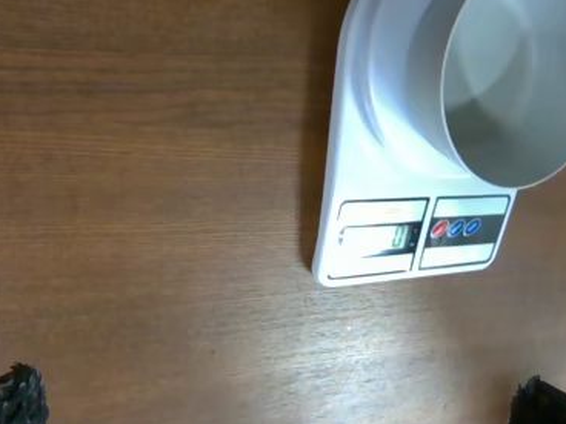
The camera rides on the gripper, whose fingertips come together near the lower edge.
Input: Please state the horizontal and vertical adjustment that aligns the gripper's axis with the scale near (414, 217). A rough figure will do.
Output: Right by 8 centimeters, then down by 7 centimeters.
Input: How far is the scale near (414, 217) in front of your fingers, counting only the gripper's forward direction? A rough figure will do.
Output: 23 centimeters.
